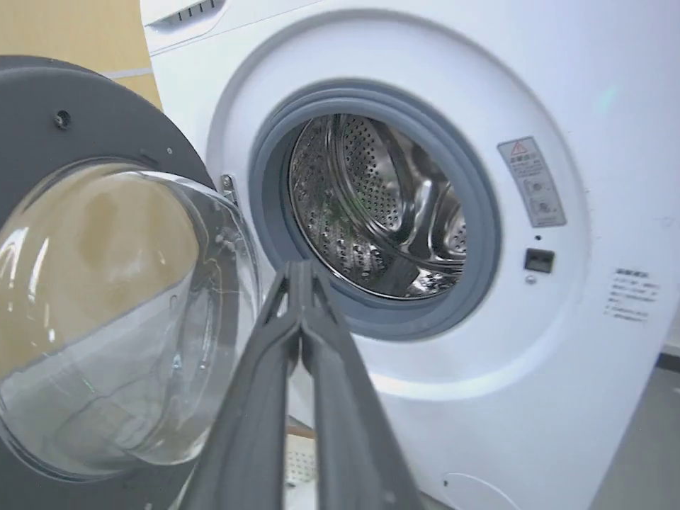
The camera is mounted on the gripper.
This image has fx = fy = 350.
> Compute the depth of the spot at pixel <555, 91> in camera coordinates. Give it in millimetres.
Roughly 259 mm.
> Compute the depth of the spot at pixel <418, 314> in camera coordinates. Give it in millimetres.
Roughly 458 mm.
> Compute the depth of the spot at pixel <614, 36> in camera coordinates. Give it in millimetres.
Roughly 230 mm.
> Compute the depth of the spot at pixel <614, 34> in camera coordinates. Give it in millimetres.
Roughly 230 mm.
> Compute the depth of the spot at pixel <610, 125> in camera coordinates. Give it in millimetres.
Roughly 253 mm.
> Compute the depth of the spot at pixel <489, 319> in camera coordinates. Give it in millimetres.
Roughly 396 mm.
> camera to the spot at pixel <499, 69> distance pls
Give it in millimetres.
279 mm.
